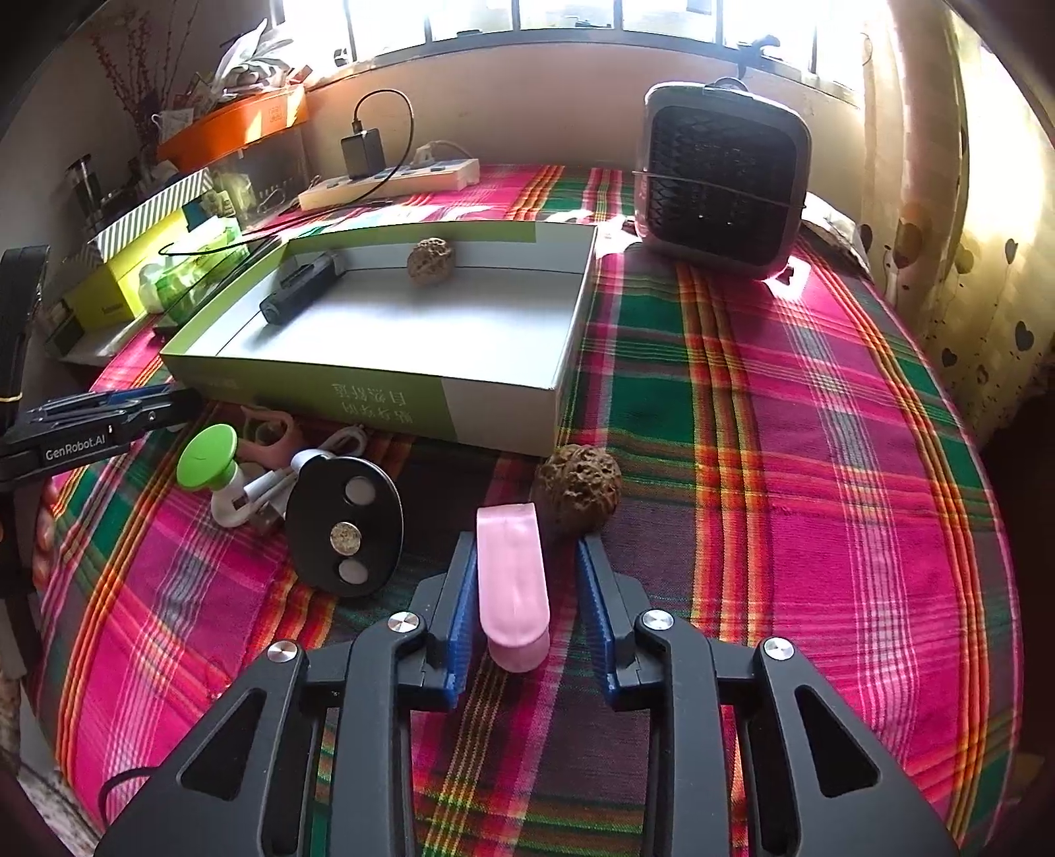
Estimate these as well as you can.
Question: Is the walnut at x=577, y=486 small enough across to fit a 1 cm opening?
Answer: No

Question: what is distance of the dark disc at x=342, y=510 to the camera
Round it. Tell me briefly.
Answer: 12 cm from the camera.

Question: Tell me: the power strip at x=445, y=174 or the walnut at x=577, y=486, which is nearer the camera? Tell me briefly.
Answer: the walnut

